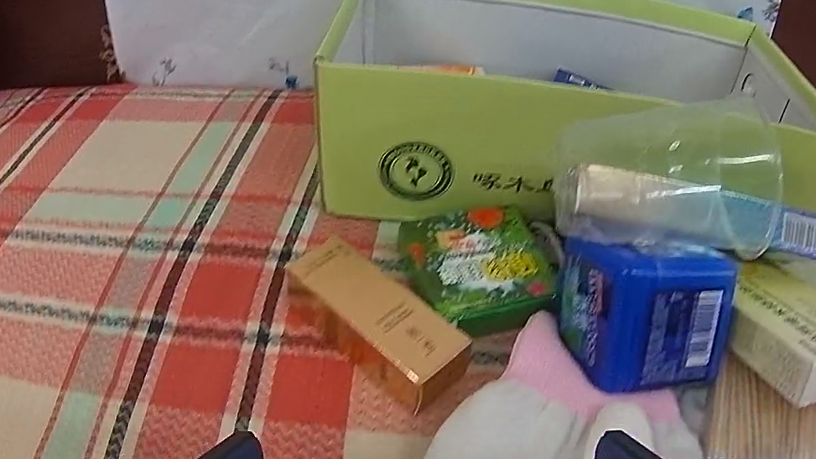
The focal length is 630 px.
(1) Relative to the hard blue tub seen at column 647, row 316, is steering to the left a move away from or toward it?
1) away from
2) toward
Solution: 1) away from
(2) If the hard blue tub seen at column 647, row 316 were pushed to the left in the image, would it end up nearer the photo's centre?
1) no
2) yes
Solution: 2) yes
